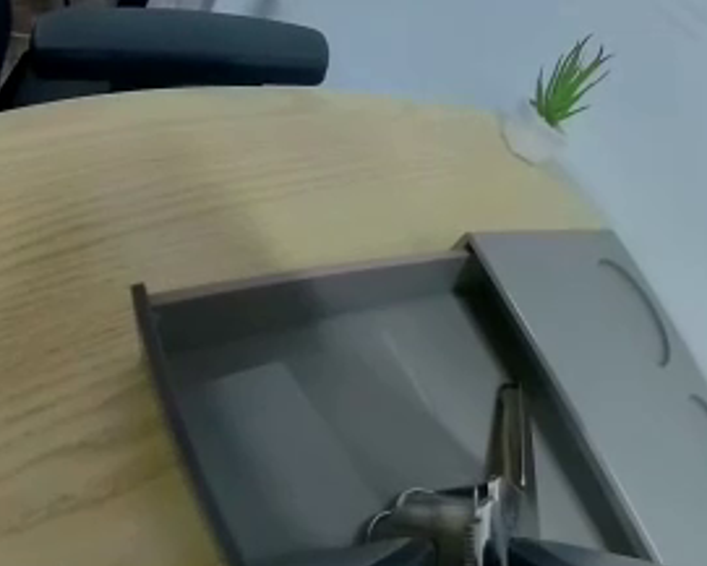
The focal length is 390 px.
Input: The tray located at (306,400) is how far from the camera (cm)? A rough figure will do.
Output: Around 14cm.
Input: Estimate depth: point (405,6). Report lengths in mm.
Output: The camera is 566mm from point (405,6).
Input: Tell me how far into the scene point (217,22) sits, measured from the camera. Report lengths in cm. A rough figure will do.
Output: Its depth is about 30cm.
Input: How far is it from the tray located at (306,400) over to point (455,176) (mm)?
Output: Roughly 221mm.
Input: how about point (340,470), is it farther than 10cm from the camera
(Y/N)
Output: Y.
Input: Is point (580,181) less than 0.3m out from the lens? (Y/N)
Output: N.
